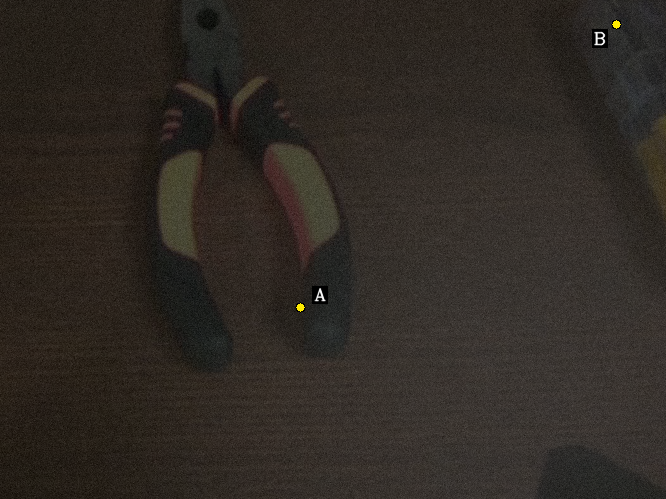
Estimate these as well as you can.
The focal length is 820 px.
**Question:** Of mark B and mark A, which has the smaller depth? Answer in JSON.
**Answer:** {"result": "mark A"}

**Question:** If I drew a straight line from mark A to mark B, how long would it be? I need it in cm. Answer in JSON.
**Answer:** {"result_cm": 15.0}

